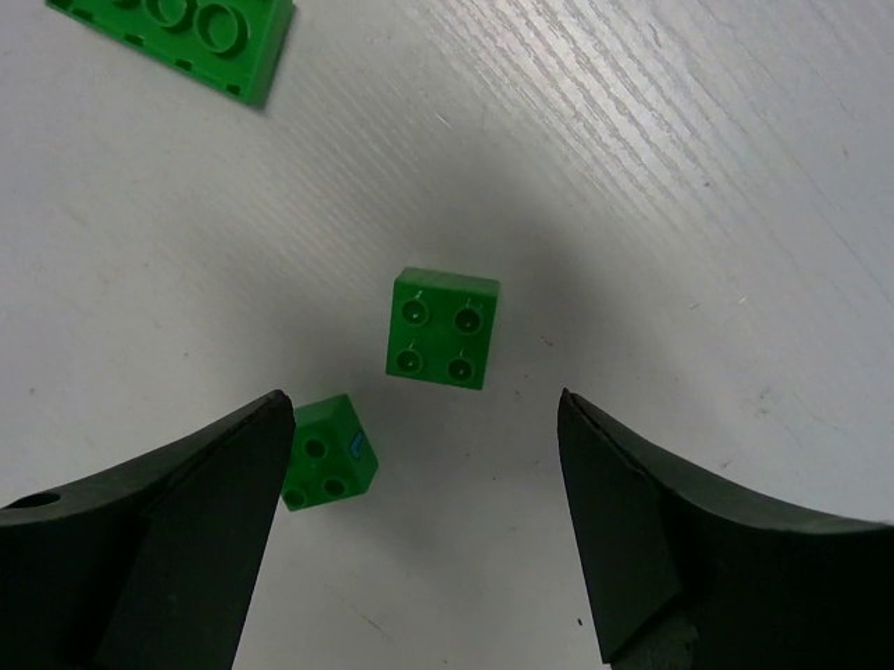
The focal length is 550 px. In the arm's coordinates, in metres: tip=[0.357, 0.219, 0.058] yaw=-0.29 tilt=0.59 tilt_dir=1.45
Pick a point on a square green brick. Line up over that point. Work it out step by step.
Square green brick: pixel (333, 464)
Going straight down, the gripper lands at: (436, 372)
Offset right in the image ≈ -0.035 m
Offset up in the image ≈ -0.036 m
Image right, in the arm's axes = (cos(yaw), sin(yaw)) = (cos(-0.29), sin(-0.29)) = (0.958, -0.286)
Image up, in the arm's axes = (-sin(yaw), cos(yaw)) = (0.286, 0.958)
Move = offset right × image right + offset up × image up = -0.035 × (0.958, -0.286) + (-0.036) × (0.286, 0.958) = (-0.044, -0.024) m
Goal = tip + move = (0.357, 0.219) + (-0.044, -0.024) = (0.313, 0.195) m
Length of the move = √((-0.044)² + (-0.024)²) = 0.050 m
Lined up before moving (within 0.02 m)? 0.050 ≥ 0.02, so no
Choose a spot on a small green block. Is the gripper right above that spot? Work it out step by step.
Small green block: pixel (442, 310)
Going straight down, the gripper lands at: (436, 372)
Offset right in the image ≈ 0.002 m
Offset up in the image ≈ 0.020 m
Image right, in the arm's axes = (cos(yaw), sin(yaw)) = (cos(-0.29), sin(-0.29)) = (0.958, -0.286)
Image up, in the arm's axes = (-sin(yaw), cos(yaw)) = (0.286, 0.958)
Move = offset right × image right + offset up × image up = 0.002 × (0.958, -0.286) + 0.020 × (0.286, 0.958) = (0.008, 0.019) m
Goal = tip + move = (0.357, 0.219) + (0.008, 0.019) = (0.365, 0.238) m
Length of the move = √(0.008² + 0.019²) = 0.021 m
Lined up (within 0.02 m)? 0.021 ≥ 0.02, so no
